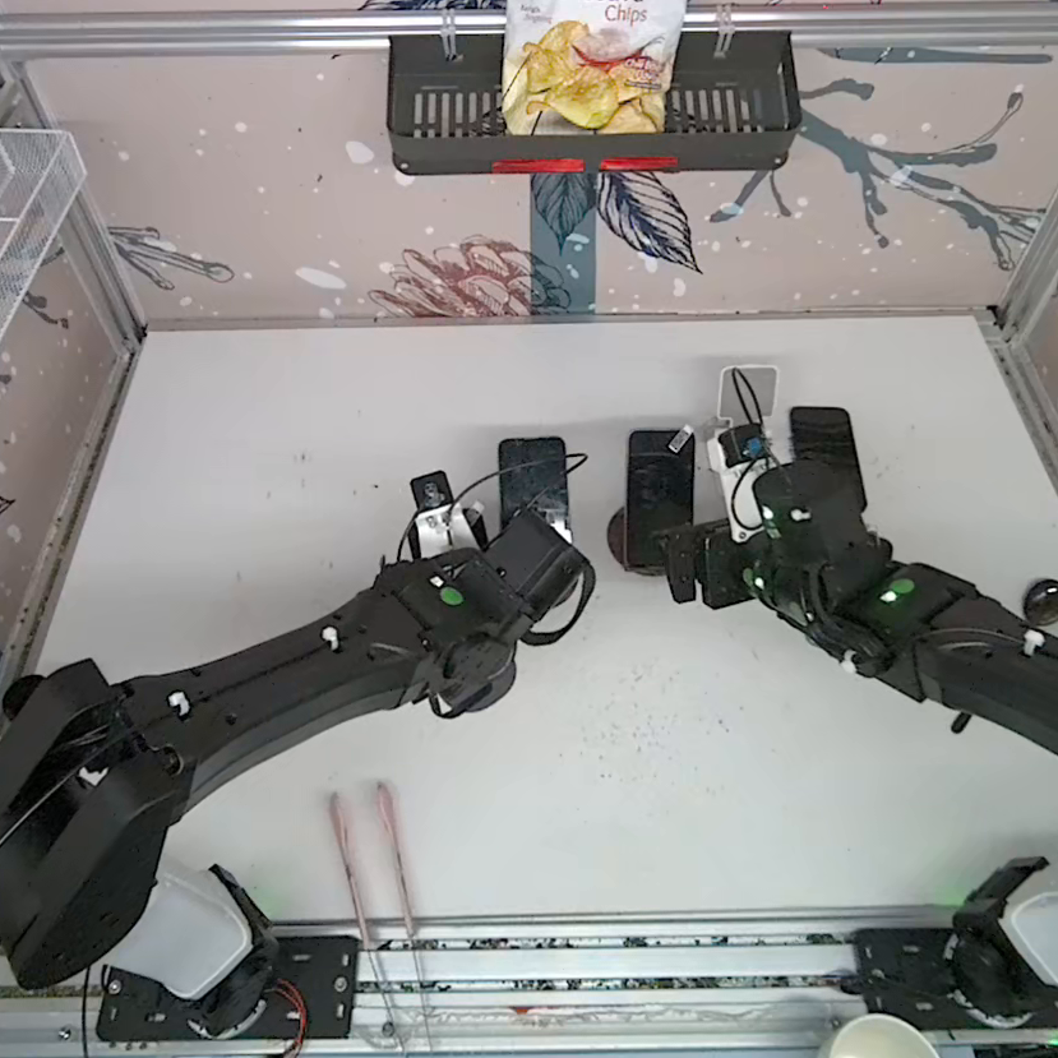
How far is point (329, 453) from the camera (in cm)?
110.2
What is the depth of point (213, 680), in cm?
49.6
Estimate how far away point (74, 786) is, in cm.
47.8
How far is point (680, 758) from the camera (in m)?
0.867
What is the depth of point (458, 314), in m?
1.270
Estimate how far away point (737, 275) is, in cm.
123.5
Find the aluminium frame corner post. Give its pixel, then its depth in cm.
(89, 225), 114.4 cm
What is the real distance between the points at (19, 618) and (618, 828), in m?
0.681
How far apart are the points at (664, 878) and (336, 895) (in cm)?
28.6
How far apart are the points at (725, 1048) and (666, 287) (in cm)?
83.8
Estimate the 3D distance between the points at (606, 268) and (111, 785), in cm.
92.7
